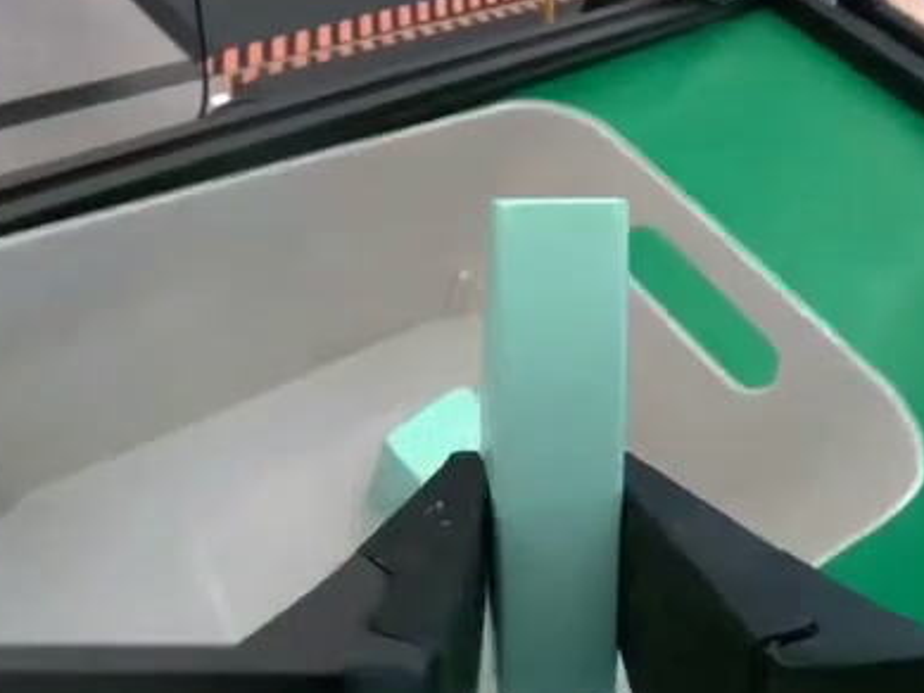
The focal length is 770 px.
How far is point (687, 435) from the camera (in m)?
0.225
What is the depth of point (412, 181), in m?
0.206
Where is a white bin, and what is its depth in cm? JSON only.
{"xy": [176, 499], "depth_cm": 20.3}
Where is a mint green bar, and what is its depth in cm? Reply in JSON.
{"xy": [554, 437], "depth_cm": 9.1}
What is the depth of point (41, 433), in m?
0.181
